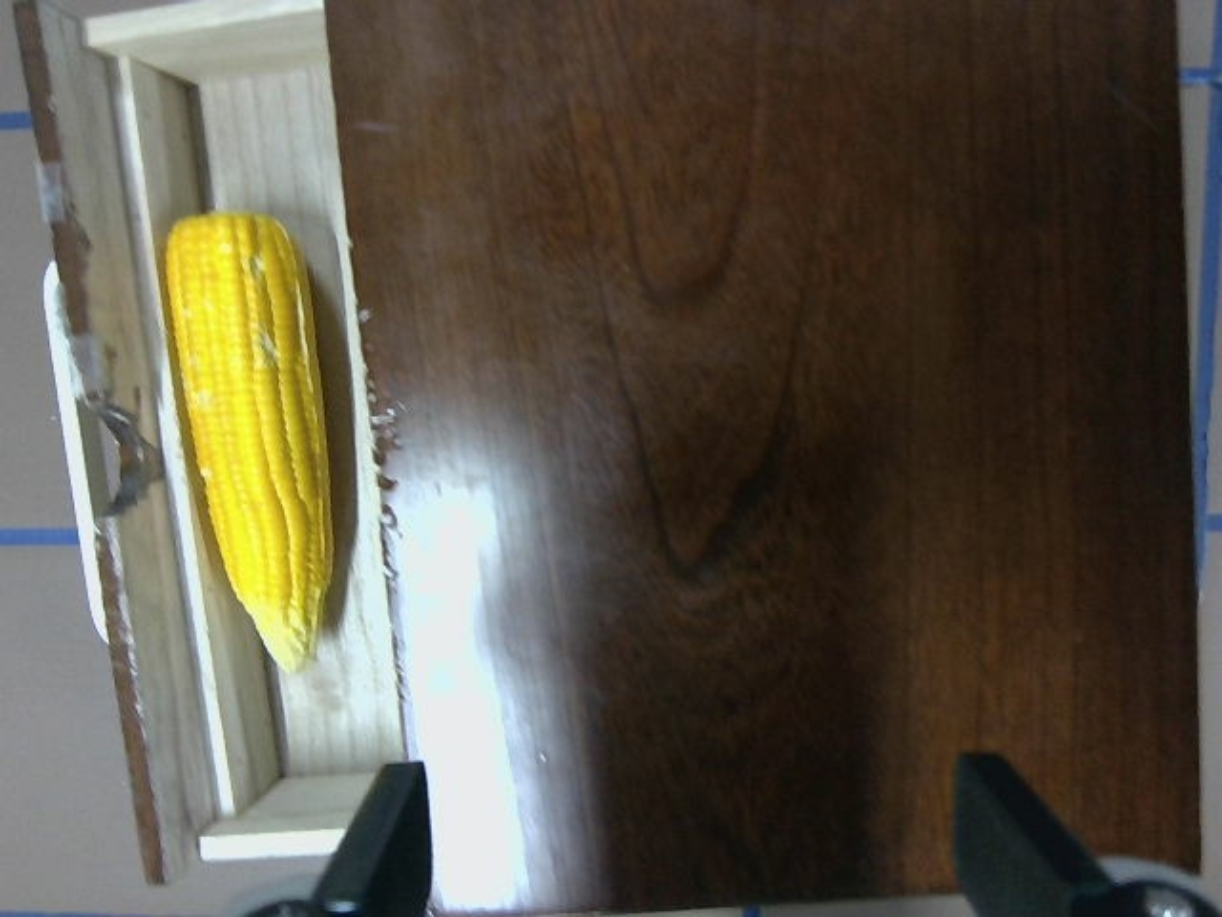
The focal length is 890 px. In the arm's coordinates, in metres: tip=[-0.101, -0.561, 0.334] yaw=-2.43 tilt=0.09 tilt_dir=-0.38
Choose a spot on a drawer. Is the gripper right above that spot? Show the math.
Drawer: at (176, 113)
Where the gripper would land: (673, 619)
Gap right in the image ≈ -0.199 m
Gap up in the image ≈ 0.199 m
Image right, in the arm's axes = (cos(yaw), sin(yaw)) = (cos(-2.43), sin(-2.43)) = (-0.757, -0.653)
Image up, in the arm's axes = (-sin(yaw), cos(yaw)) = (0.653, -0.757)
Move = gap right × image right + gap up × image up = -0.199 × (-0.757, -0.653) + 0.199 × (0.653, -0.757) = (0.281, -0.021) m
Target = tip + move = (-0.101, -0.561) + (0.281, -0.021) = (0.180, -0.582) m
Distance to move = √(0.281² + (-0.021)²) = 0.282 m
Lined up (within 0.02 m)? 0.282 ≥ 0.02, so no
